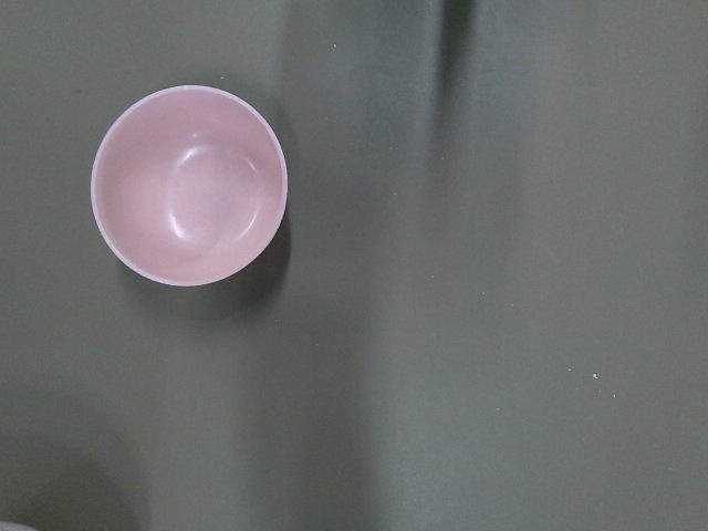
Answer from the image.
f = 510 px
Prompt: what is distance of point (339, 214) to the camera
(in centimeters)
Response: Approx. 38.9 cm.

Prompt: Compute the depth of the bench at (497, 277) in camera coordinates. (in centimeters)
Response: Approx. 37.8 cm.

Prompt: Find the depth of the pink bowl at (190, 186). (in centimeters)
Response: Approx. 39.4 cm.

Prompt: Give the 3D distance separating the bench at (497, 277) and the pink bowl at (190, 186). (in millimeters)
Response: Approx. 242 mm.

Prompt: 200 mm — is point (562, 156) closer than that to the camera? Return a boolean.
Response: False

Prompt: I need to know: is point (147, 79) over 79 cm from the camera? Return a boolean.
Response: False

